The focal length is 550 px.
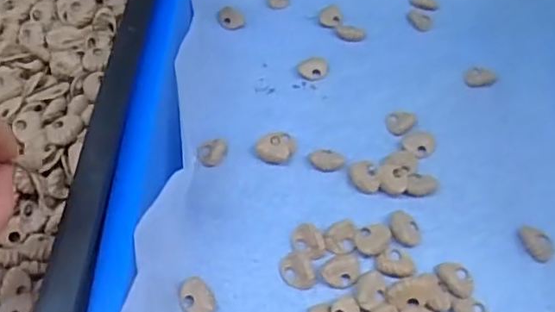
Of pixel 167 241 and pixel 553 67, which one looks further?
pixel 553 67

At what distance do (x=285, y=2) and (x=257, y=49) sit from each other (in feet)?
0.185

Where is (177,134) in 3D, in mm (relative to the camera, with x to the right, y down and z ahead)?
(-62, -14, 338)

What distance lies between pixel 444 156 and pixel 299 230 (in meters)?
0.117

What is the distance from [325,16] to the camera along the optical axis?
0.455m

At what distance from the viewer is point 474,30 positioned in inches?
17.58

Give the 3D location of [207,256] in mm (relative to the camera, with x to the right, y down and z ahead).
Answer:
(-43, 61, 337)

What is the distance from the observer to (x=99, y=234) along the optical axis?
0.262m

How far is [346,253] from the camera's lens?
0.341 meters

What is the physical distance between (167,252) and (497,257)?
200mm

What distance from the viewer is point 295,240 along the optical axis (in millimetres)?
345

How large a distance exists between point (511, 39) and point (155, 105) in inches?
11.16

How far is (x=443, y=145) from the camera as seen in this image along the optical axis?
39.0 cm

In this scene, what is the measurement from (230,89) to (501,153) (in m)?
0.196

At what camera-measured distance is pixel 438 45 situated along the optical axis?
444 millimetres

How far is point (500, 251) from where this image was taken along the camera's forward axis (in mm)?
349

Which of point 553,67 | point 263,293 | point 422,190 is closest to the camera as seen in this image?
point 263,293

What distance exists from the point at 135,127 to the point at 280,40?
6.88 inches

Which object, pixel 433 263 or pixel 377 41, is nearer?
pixel 433 263

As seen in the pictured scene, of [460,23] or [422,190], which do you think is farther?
[460,23]

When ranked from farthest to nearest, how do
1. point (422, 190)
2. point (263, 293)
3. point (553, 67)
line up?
point (553, 67), point (422, 190), point (263, 293)

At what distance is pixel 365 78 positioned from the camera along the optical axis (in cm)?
42.4

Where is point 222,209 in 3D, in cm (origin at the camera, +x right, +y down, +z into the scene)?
(-3.6, 3.5, 35.6)
